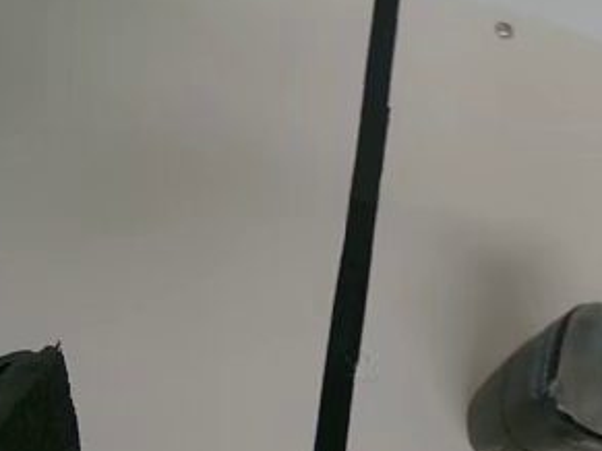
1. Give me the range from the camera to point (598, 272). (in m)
0.526 meters
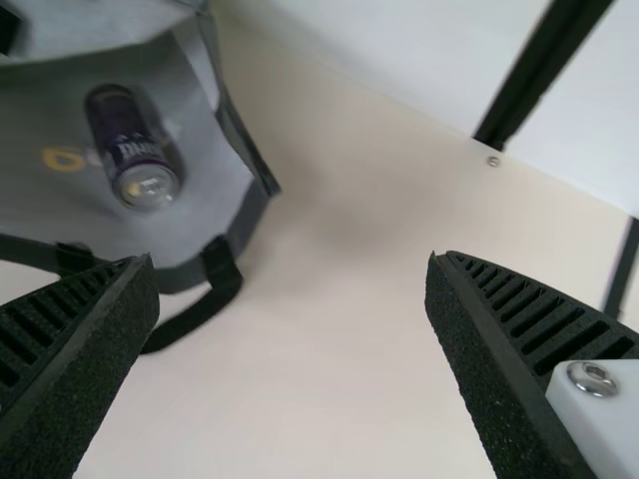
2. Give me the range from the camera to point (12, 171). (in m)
0.379 meters
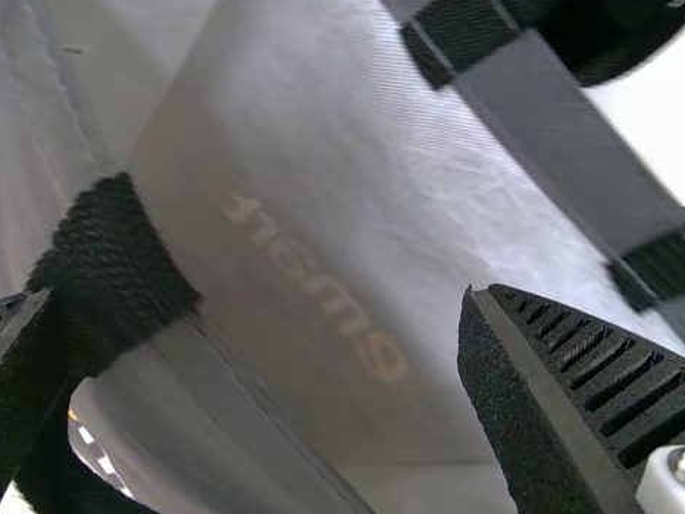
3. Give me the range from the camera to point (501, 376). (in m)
0.095 meters
